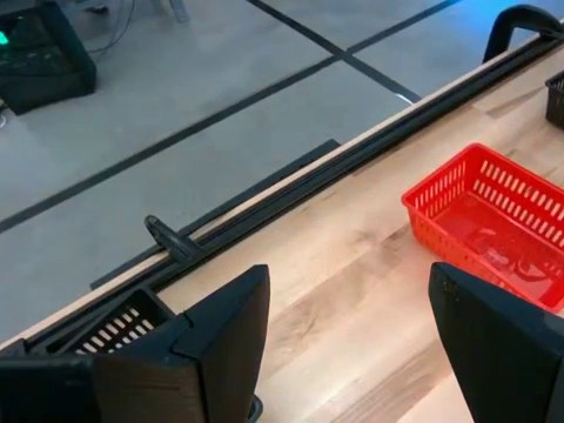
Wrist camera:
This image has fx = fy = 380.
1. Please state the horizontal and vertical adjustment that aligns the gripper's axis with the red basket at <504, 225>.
Right by 18.2 centimetres, down by 8.4 centimetres
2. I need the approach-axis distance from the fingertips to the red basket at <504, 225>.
26.2 centimetres
